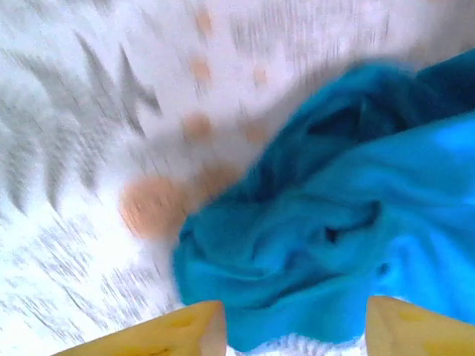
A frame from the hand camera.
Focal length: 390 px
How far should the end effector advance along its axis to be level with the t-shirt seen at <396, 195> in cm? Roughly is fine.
12

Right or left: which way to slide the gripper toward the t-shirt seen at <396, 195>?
right

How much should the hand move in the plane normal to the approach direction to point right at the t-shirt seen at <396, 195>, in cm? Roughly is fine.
6 right and 3 down

